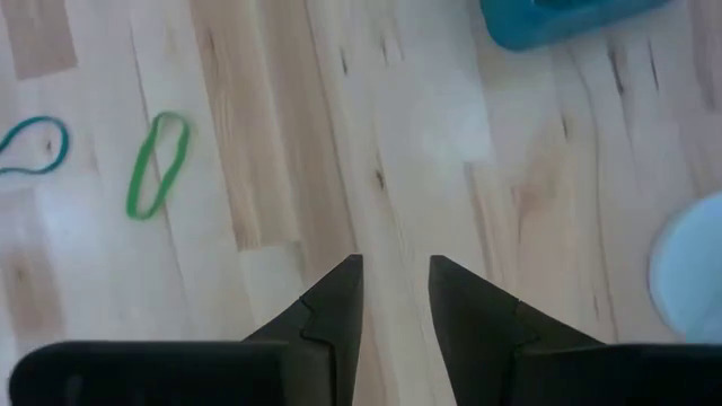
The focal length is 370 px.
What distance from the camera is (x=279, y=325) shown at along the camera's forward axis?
0.210 feet

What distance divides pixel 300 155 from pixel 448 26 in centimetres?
12.4

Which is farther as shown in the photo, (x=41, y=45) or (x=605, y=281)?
(x=41, y=45)

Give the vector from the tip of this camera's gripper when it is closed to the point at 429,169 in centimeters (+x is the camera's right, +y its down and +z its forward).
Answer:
(3.2, -4.2, 12.3)

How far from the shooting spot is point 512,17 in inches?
7.17

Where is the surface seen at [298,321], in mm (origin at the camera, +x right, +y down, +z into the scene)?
(-11, 21, 65)

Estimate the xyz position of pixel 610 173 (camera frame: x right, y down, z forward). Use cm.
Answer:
(15.3, -2.0, 22.3)

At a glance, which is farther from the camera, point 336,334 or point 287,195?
point 287,195

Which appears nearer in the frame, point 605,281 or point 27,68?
point 605,281

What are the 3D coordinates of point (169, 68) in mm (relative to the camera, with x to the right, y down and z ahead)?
(-130, -93, 245)

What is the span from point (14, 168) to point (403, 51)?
28.4cm

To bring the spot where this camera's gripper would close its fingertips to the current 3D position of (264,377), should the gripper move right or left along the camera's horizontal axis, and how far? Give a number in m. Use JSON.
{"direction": "left", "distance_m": 0.020}

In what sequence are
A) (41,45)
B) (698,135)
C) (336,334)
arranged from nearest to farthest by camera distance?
(336,334)
(698,135)
(41,45)

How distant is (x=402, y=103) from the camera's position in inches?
9.15

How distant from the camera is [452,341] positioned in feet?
0.280

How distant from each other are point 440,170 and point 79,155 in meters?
0.249

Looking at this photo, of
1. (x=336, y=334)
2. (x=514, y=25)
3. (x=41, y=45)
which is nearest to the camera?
(x=336, y=334)

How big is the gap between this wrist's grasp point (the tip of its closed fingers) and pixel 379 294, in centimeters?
13.4

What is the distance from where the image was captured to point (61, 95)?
0.252 m

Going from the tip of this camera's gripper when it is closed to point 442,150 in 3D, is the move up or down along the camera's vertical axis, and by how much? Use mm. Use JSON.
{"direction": "up", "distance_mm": 54}

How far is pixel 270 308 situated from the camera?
244 millimetres

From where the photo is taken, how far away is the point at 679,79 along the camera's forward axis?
0.218m

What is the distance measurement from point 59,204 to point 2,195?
0.043 meters

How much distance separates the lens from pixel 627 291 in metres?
0.224

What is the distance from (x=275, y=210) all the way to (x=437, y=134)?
0.379 feet

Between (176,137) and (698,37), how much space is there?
33.2 centimetres

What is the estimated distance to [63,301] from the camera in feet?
0.847
